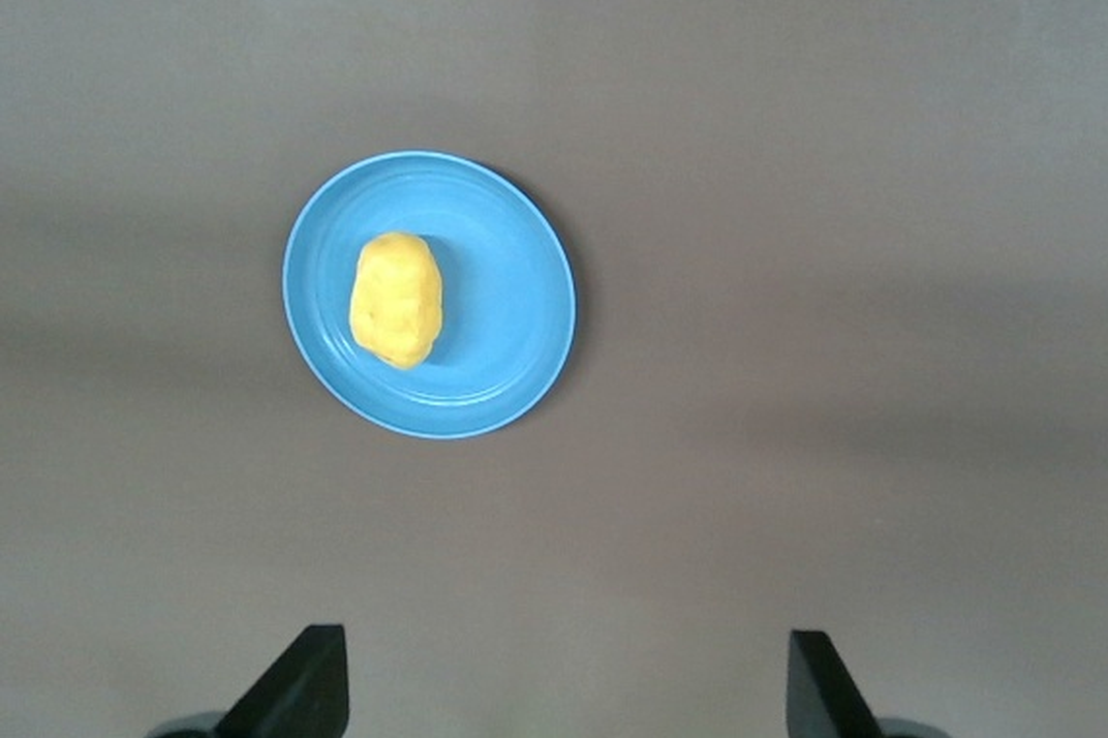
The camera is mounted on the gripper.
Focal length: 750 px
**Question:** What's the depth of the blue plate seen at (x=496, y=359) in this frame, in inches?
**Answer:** Approximately 21.0 inches

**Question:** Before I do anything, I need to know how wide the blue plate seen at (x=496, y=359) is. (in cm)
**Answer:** Approximately 19.9 centimeters

